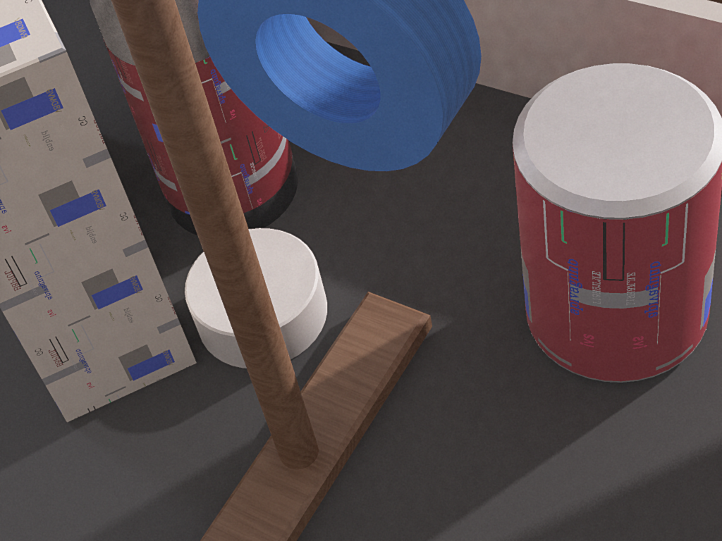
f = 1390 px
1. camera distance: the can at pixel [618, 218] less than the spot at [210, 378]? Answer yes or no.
Yes.
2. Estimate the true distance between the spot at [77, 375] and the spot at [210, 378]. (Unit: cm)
5.6 centimetres.
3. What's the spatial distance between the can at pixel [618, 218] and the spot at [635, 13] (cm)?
14.7 centimetres.
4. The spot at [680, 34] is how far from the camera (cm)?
57.8 centimetres.
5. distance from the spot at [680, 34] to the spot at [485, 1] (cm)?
9.1 centimetres.
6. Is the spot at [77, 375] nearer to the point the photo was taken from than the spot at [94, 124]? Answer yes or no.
No.
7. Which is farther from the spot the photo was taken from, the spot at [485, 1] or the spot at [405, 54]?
The spot at [485, 1].
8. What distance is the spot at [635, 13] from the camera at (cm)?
58.1 centimetres.
